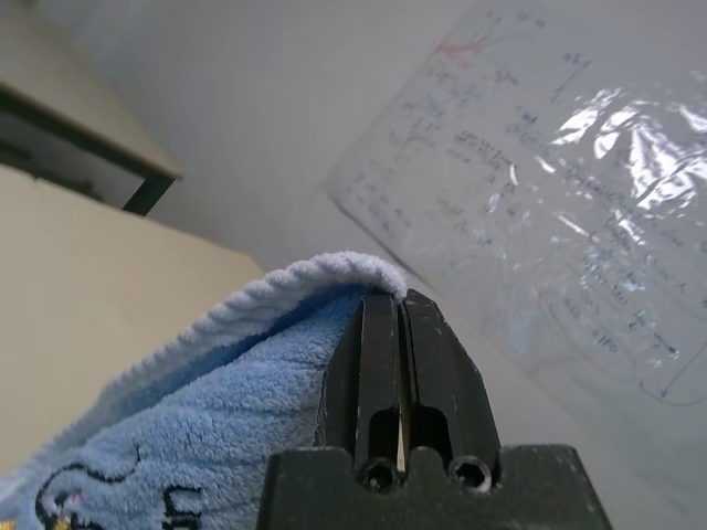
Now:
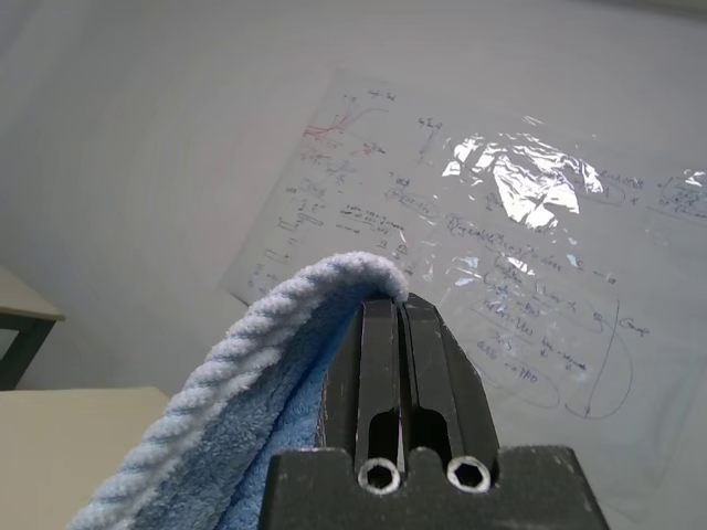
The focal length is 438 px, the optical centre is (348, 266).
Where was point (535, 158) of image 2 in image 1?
[689, 118]
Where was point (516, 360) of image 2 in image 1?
[600, 325]
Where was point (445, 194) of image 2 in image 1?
[572, 141]
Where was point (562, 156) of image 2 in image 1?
out of view
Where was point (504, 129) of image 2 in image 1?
[663, 80]
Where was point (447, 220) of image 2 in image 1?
[567, 168]
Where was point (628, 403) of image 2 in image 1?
out of view
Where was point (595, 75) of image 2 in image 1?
out of view
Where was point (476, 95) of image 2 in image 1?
[642, 35]
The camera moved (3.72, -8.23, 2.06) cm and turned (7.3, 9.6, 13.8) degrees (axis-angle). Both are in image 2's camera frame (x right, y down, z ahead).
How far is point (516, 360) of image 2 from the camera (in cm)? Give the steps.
In image 1: (600, 325)
Lens distortion: small
Corrected for the turn = (600, 325) rotated by (-7.3, -9.6, -13.8) degrees = (526, 325)
Shift in y = 325 - 360 = -35 px
Pixels from centre = 325 - 266 = 59 px
Depth = (focal length × move down - pixels from centre × move ahead) / shift = (438 × (-8.23) - 59 × 2.06) / (-35) = (-3604.74 - 121.54) / (-35) = -3726.28 / (-35) = 106.5 cm
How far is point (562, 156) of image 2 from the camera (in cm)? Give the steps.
In image 1: out of view, so can't triangulate
Estimated depth ≈ 116.0 cm
